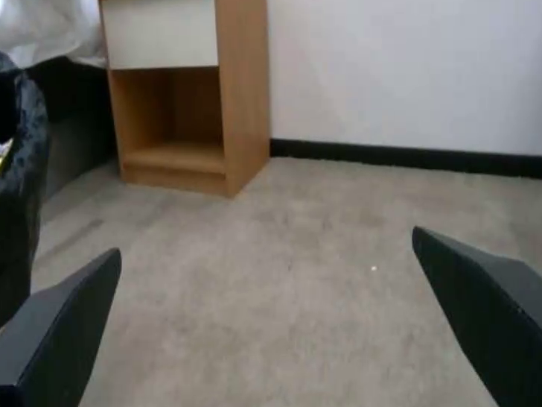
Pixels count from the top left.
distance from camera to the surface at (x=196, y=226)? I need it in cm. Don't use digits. Ninety-one centimetres
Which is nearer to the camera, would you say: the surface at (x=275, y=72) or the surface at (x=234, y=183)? The surface at (x=234, y=183)
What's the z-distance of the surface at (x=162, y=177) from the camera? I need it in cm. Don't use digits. One hundred eleven centimetres
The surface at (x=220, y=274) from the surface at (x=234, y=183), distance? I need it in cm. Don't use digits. Thirty-four centimetres
